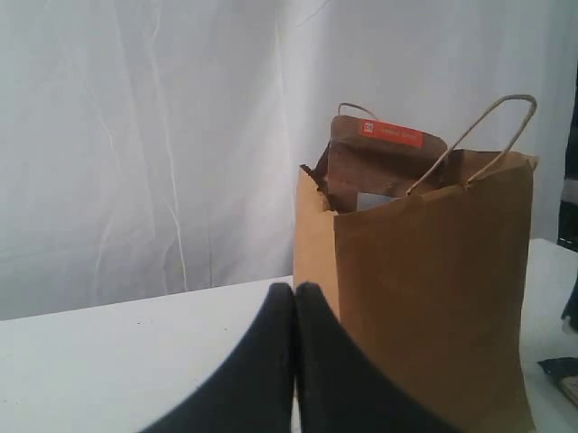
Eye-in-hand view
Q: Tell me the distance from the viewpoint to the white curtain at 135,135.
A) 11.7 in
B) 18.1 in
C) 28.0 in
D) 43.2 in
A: C) 28.0 in
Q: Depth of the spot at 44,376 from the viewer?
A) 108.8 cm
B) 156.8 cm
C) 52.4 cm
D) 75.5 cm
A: C) 52.4 cm
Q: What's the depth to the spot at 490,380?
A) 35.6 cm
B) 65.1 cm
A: A) 35.6 cm
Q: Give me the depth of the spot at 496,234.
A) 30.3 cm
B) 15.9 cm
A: A) 30.3 cm
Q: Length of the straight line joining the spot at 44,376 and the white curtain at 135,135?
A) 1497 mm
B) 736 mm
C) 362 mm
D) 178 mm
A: C) 362 mm
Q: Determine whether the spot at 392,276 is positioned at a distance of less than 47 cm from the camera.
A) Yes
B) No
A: A) Yes
